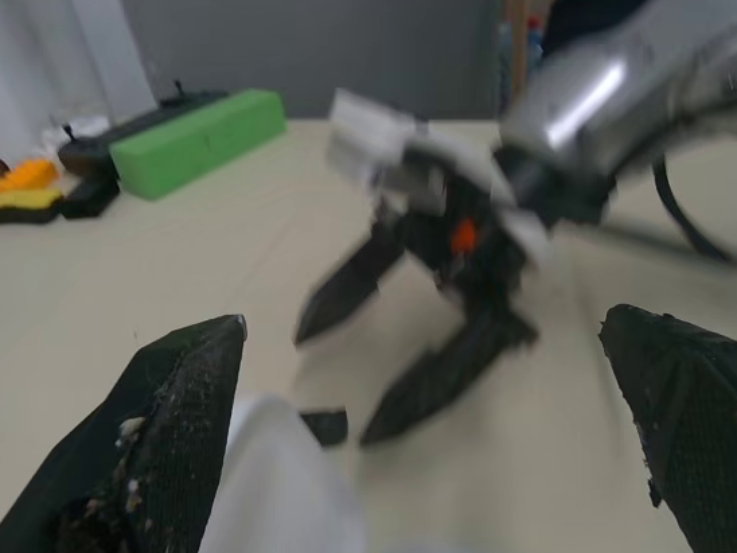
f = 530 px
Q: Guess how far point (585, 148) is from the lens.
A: 9.2 inches
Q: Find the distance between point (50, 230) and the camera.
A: 24.2 inches
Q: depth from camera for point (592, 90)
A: 9.1 inches
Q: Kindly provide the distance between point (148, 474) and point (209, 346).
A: 1.0 inches
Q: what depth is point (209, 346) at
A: 3.3 inches
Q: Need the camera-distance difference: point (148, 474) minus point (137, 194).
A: -23.2 inches
